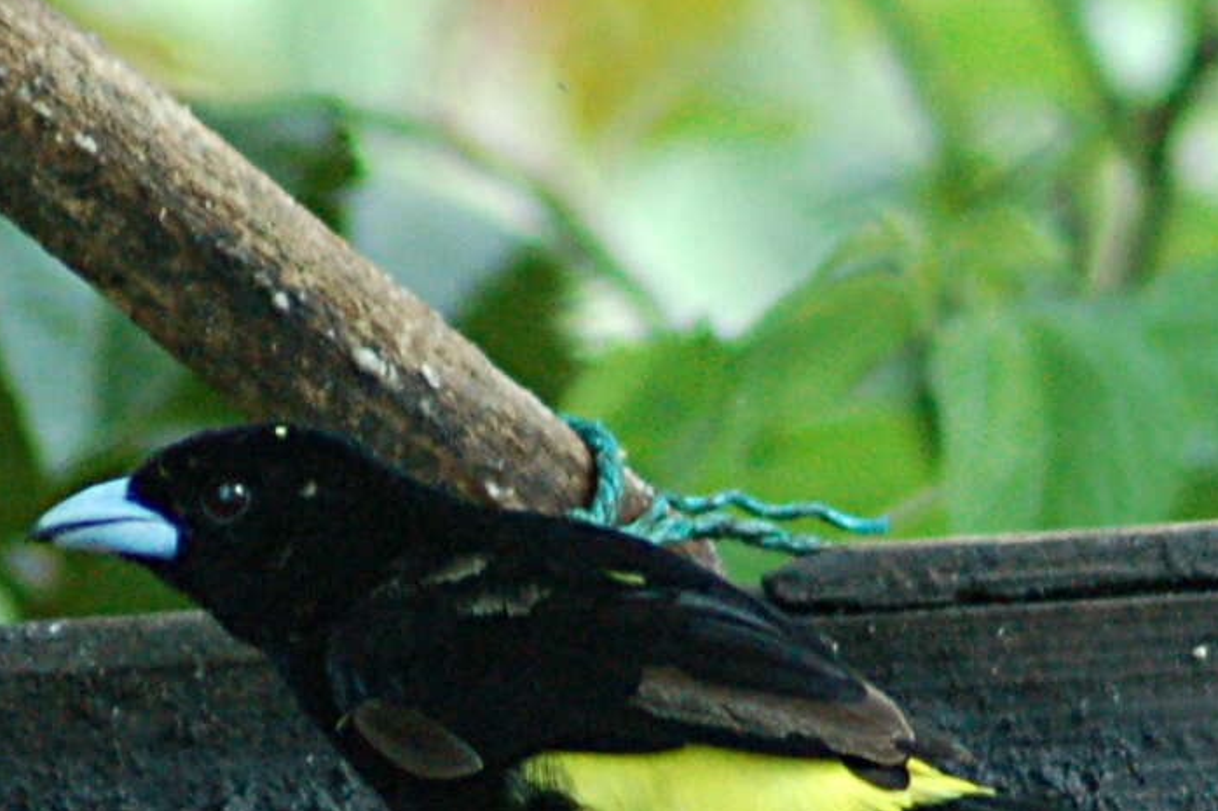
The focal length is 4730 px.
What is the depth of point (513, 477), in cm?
69.9
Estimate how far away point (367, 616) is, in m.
0.663
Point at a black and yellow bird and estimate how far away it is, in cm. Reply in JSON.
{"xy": [616, 721], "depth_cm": 64.8}
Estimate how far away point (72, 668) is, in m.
0.689
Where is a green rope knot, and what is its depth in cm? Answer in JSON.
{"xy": [707, 506], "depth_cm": 69.8}
